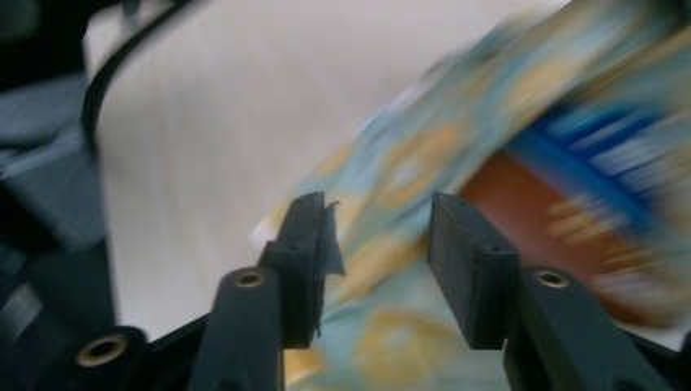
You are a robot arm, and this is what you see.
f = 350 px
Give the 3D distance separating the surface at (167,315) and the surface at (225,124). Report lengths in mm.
approx. 153 millimetres

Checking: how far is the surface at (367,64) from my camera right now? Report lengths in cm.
approx. 31.6 centimetres

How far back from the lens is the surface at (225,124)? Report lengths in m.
approx. 0.292 metres

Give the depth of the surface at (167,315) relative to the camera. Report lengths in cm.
approx. 21.6 centimetres

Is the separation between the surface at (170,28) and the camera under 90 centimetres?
yes

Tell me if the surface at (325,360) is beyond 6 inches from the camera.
yes

